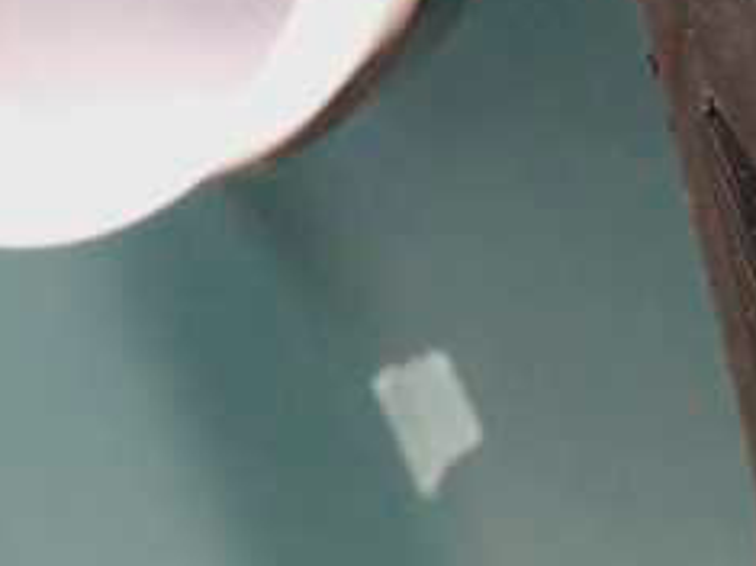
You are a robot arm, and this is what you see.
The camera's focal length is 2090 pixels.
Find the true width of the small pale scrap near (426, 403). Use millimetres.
roughly 12 millimetres
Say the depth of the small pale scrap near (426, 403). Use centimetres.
roughly 30.8 centimetres
